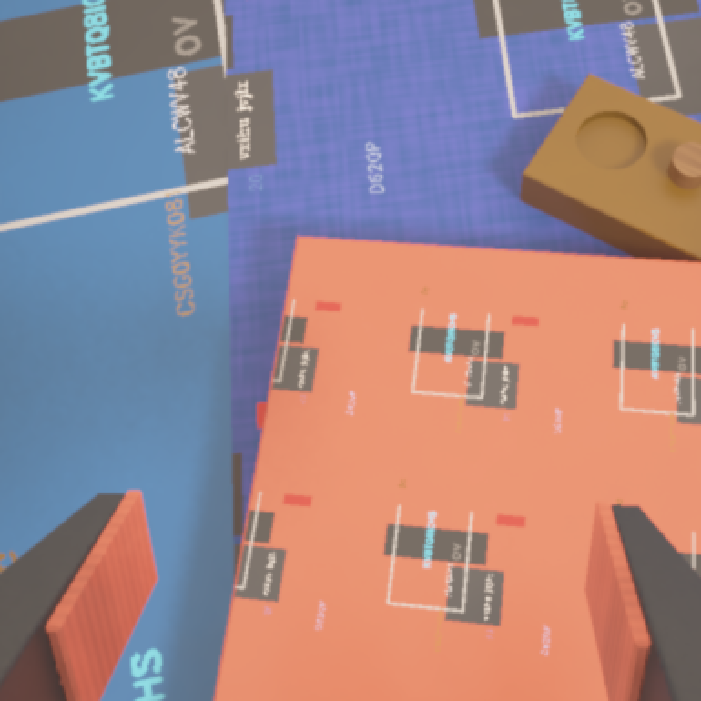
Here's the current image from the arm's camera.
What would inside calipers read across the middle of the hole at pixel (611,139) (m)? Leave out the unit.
0.02
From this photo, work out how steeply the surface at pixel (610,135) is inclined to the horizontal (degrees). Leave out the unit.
0
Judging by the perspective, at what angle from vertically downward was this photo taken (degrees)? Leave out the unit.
23
